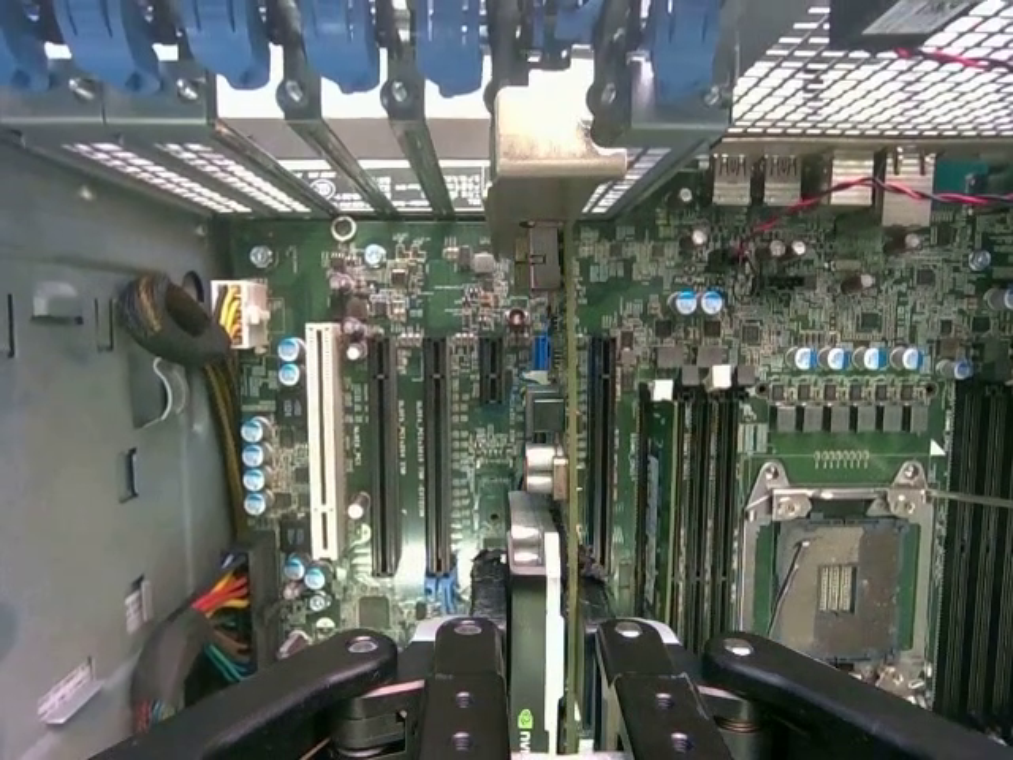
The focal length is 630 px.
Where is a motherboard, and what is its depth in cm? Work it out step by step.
Position in the image: (768, 376)
Endpoints: (244, 419), (950, 455)
Apparent size = √((950 - 244)² + (455 - 419)²) = 707 px
True size ≈ 27.3 cm
Distance from the camera = focal length × true size / apparent size = 630 × 27.3 / 707 = 24.3 cm
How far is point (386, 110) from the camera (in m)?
0.12
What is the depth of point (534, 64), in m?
0.12
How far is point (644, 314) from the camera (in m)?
0.23
